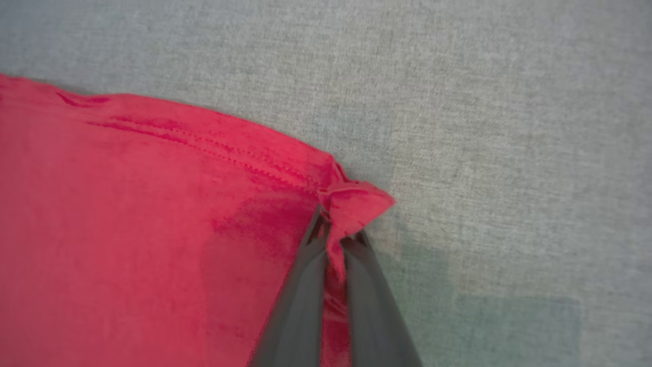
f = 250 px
Measured from the camera, the surface at (x=118, y=132) is 0.11 m away.
Going straight from the surface at (x=356, y=62) to the surface at (x=240, y=309) covers 0.12 m.
The surface at (x=113, y=195) and the surface at (x=408, y=262) sit about 0.13 m from each other.
The surface at (x=356, y=62) lies at roughly 0.11 m from the camera.
By my estimate, the surface at (x=240, y=309) is 0.10 m from the camera.
Along the camera's viewing axis, the surface at (x=408, y=262) is 0.10 m out.
